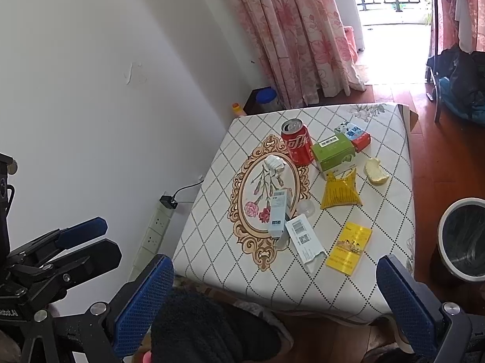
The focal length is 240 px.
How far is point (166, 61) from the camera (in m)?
0.939
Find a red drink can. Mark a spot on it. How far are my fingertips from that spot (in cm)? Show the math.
Where the fingertips would meet: pixel (278, 251), depth ≈ 12.9 cm
Red drink can: pixel (295, 135), depth ≈ 53.6 cm
Forward = object depth − fingertip depth = 53.6 − 12.9 = 40.7 cm
Right of the fingertips ≈ 4.2 cm
Down from the fingertips ≈ -14.9 cm
Total distance = √(forward² + right² + down²) = √(40.7² + 4.2² + (-14.9)²) = 43.5 cm
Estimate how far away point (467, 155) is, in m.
0.891
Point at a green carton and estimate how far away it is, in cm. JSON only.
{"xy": [334, 153], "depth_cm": 51.1}
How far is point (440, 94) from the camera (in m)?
0.982
